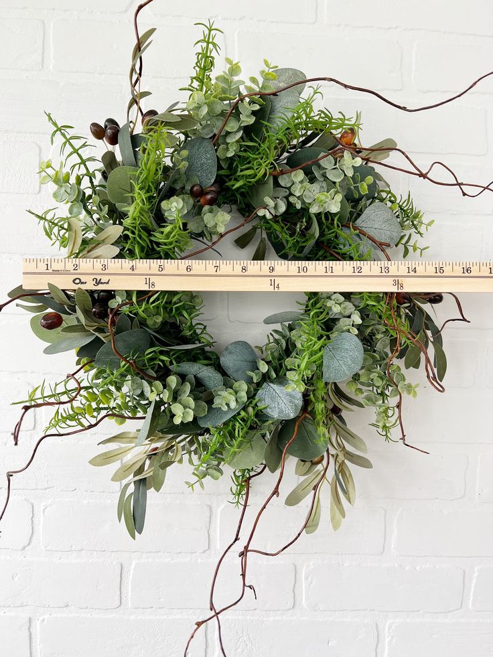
**wondering how long the brick at (116, 48) is
(in metres)**
Around 0.179 m, longest side.

**Does the dark green leaf at (342, 357) measure less than 0.083 m from side to side? (Y/N)**
Y

**how far away is the eucalyptus leaf at (286, 96) from the camera in this shot
(in metres)**
Close to 0.642 m.

**how far away is the brick at (116, 48) from the camera in this shot
(in metres)**
0.704 m or so.

